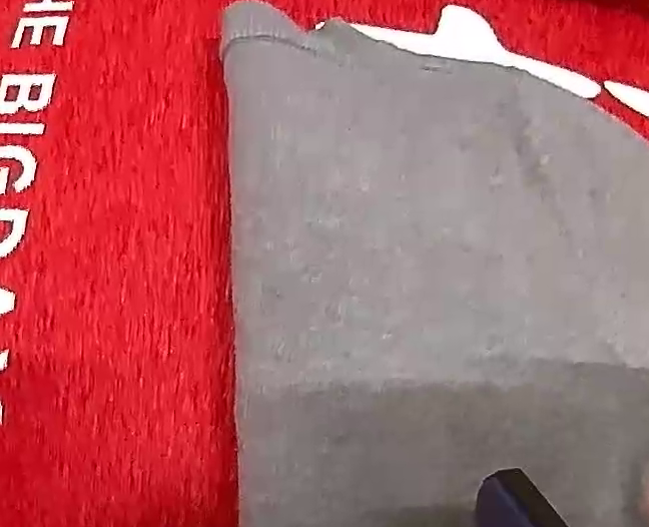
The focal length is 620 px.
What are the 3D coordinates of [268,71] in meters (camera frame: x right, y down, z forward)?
(-0.024, -0.090, 0.283)

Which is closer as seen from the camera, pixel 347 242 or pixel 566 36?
pixel 347 242

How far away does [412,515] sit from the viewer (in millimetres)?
234

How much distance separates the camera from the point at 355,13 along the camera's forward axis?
1.185ft

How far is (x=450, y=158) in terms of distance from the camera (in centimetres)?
28.4

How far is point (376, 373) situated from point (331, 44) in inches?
6.64

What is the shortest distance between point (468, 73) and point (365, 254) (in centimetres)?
12.7

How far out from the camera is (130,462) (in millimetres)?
259

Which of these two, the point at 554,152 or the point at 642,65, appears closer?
the point at 554,152

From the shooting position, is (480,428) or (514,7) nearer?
(480,428)

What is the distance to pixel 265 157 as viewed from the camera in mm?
267

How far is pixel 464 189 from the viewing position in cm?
27.8

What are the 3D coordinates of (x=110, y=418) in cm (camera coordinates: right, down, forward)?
(-9.6, 7.0, 26.4)

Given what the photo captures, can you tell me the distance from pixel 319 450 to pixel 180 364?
0.081 meters

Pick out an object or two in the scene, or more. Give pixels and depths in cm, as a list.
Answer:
- grey cloth (440,301): 25.6 cm
- red sofa cover (9,210): 28.6 cm

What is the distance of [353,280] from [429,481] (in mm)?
87

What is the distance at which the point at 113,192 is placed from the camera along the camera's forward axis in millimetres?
298

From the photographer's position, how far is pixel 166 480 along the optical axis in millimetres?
260
